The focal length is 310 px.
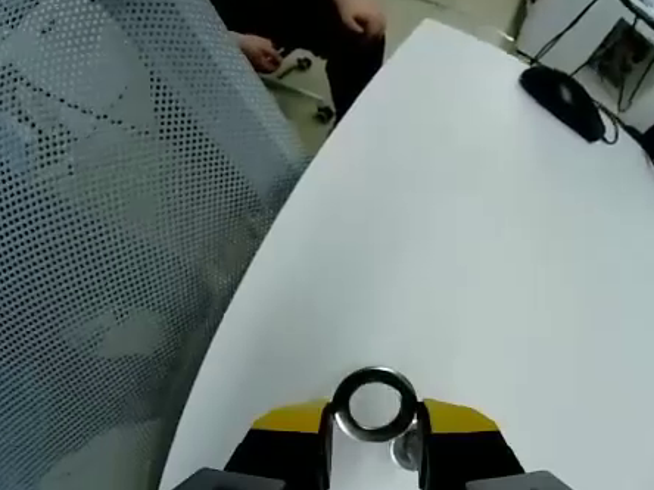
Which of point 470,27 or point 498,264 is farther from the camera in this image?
point 470,27

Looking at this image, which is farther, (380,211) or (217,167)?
(380,211)

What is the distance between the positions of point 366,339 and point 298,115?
1.346 m

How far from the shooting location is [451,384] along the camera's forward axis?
0.594ft

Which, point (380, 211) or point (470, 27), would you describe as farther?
point (470, 27)

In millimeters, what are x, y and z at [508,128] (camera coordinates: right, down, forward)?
(168, -115, 246)

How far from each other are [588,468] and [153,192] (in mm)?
398

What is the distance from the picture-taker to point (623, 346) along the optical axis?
0.175 metres

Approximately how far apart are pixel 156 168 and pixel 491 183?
0.242 m

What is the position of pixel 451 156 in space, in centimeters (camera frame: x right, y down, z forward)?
(10.0, -7.4, 23.5)

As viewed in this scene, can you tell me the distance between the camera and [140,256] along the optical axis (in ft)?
0.557

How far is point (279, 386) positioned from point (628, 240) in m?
0.353

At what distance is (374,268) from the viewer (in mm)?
208

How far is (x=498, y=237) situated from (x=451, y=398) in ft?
0.408

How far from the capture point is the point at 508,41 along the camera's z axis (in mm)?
1518

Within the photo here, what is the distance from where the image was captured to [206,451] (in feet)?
0.565

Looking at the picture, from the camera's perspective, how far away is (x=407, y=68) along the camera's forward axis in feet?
0.888

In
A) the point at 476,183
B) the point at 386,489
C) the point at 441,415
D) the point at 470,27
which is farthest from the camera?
the point at 470,27

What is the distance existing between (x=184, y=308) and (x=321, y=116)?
4.252ft

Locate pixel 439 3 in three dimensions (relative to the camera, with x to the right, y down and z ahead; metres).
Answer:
(0.747, -1.802, 1.668)

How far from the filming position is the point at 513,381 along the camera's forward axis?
17.8 cm

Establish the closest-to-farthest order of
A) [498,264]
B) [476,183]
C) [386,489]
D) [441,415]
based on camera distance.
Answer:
[441,415] → [386,489] → [498,264] → [476,183]

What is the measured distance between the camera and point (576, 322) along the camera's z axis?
0.187 meters
